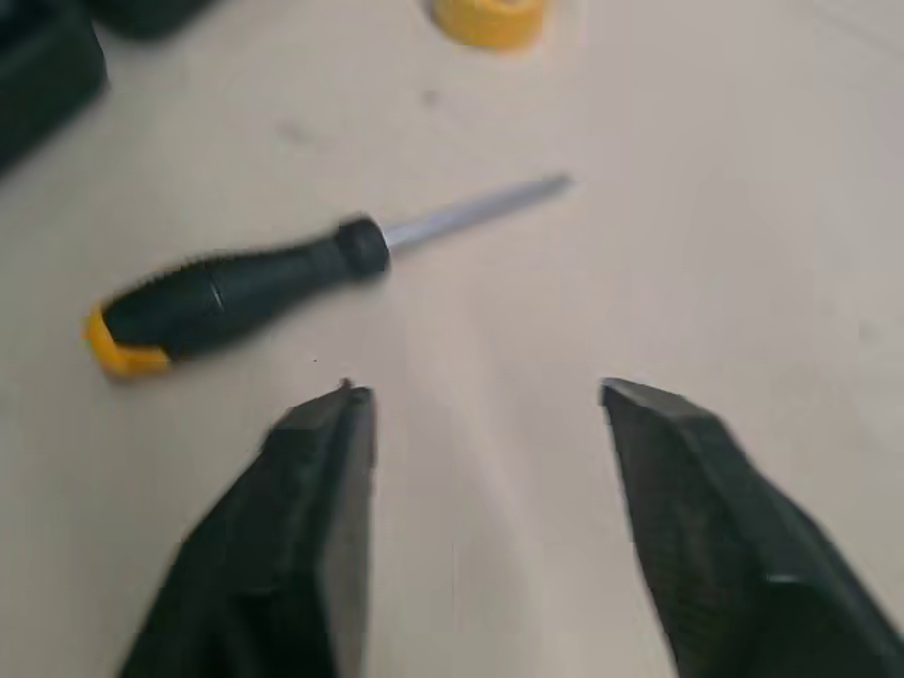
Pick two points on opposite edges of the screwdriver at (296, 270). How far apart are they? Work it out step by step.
Real size: about 15.9 cm
Edge pixels: (91, 348), (533, 181)
Apparent size = sqrt((533 - 91)^2 + (348 - 181)^2) = 472 px
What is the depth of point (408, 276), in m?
0.192
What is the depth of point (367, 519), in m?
0.089
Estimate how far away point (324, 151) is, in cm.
20.8
